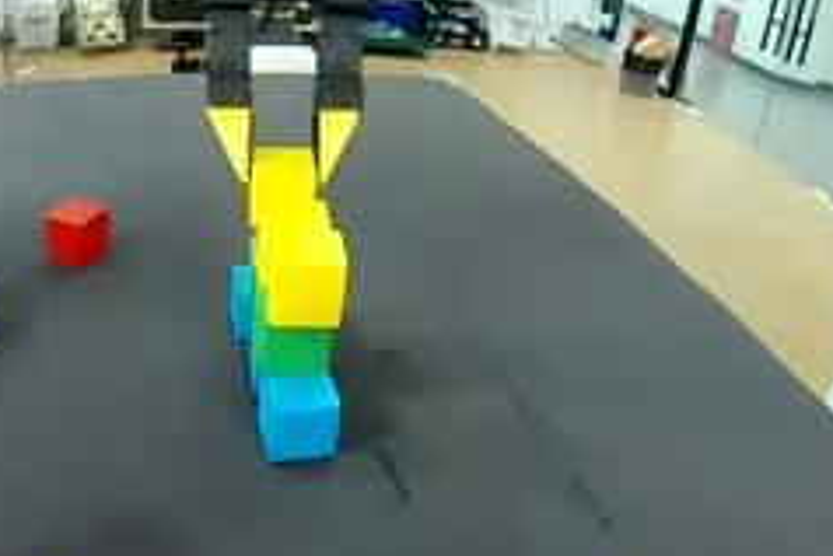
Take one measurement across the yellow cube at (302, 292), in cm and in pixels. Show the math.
Physical size ≈ 3.9 cm
Edges: (302, 232), (302, 326)
Size in the image = 326 - 232 = 94 px
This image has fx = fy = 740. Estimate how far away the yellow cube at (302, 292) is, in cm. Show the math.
Distance from the camera = focal length × physical size / size in the image = 740 × 3.9 / 94 = 30.7 cm
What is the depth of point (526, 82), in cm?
381.4
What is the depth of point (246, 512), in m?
0.295
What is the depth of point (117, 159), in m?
0.567
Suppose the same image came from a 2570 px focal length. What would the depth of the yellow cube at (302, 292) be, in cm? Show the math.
Distance from the camera = focal length × physical size / size in the image = 2570 × 3.9 / 94 = 106.6 cm
